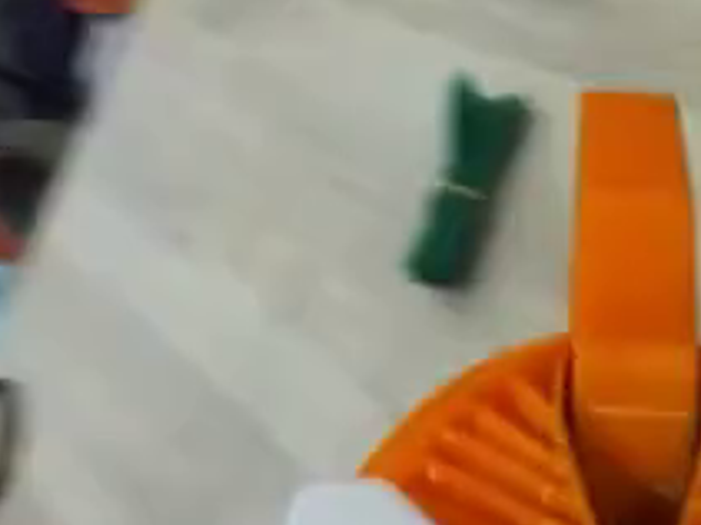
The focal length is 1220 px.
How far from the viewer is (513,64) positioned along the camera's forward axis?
59.3 centimetres

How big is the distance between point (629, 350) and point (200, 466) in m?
0.56

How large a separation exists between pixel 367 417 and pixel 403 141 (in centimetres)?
14.7

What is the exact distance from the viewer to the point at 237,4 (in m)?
0.83

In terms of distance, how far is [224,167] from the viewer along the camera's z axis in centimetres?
77.4

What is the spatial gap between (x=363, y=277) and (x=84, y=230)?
0.33 metres

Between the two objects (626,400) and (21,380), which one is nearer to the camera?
(626,400)

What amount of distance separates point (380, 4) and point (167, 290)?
21.9cm

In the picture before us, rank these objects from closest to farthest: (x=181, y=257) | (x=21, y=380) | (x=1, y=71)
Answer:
(x=181, y=257)
(x=21, y=380)
(x=1, y=71)

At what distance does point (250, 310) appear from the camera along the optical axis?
69.7 centimetres

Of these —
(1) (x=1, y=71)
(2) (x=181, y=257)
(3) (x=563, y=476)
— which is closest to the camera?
(3) (x=563, y=476)

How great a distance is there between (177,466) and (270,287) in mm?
113

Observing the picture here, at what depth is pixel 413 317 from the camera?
23.05 inches

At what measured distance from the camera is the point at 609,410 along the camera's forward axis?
14.9 cm

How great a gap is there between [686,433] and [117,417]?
2.144ft

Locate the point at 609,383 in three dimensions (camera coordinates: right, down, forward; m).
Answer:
(0.032, 0.015, 0.149)

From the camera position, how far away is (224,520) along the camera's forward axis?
656 millimetres

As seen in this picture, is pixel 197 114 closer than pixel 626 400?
No

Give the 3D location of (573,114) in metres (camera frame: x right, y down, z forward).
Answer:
(0.100, -0.067, 0.545)

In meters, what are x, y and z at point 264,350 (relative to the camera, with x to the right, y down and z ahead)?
(-0.044, 0.048, 0.674)

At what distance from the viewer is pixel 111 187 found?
883 mm

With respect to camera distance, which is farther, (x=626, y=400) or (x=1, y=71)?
(x=1, y=71)

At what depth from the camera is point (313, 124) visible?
710 mm
